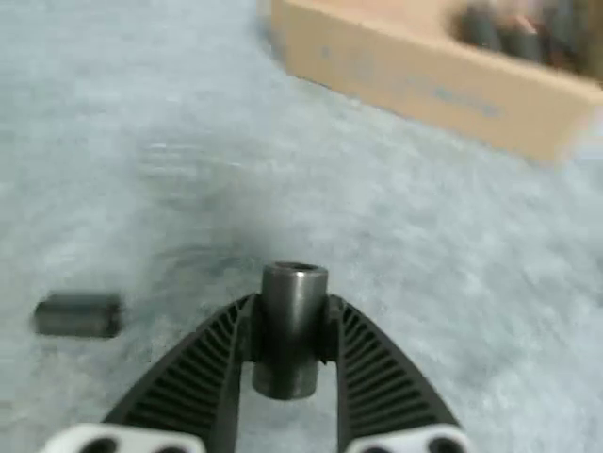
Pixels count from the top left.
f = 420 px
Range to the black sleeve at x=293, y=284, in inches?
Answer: 4.3 in.
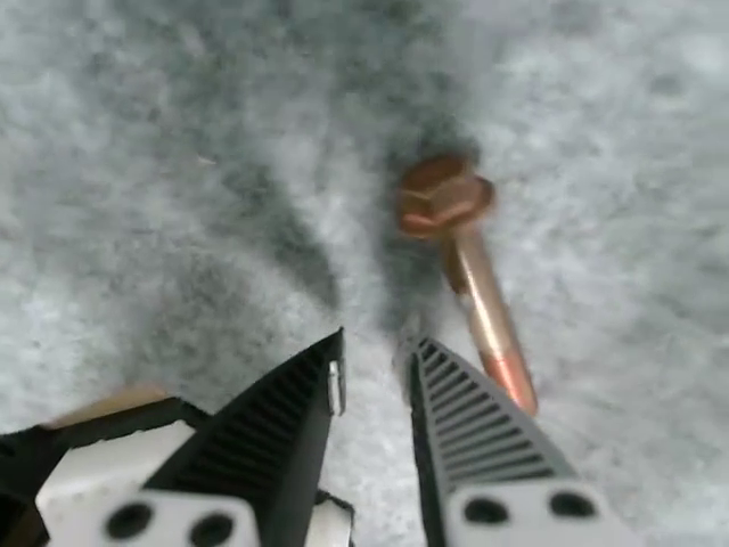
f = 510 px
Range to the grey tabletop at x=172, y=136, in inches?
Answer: 4.4 in.
